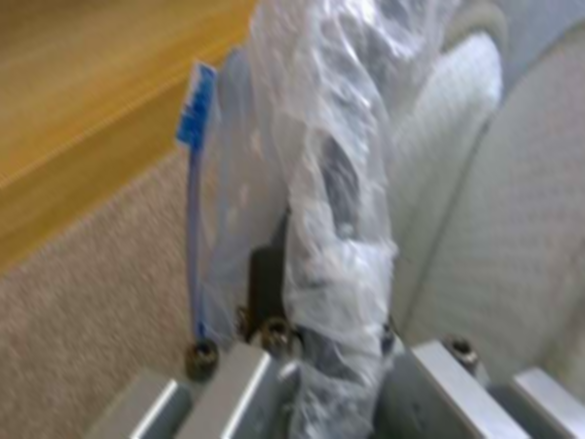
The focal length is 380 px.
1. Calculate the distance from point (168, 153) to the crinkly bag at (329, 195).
approx. 45.0 centimeters
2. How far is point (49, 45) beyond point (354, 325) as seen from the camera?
approx. 33.6 centimeters
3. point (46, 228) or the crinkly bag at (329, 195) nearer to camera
the crinkly bag at (329, 195)
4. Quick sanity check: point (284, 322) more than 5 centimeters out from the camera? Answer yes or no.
yes
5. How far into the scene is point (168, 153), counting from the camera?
approx. 51.1 centimeters
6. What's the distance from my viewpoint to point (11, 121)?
approx. 36.8 centimeters
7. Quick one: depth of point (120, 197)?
approx. 46.5 centimeters
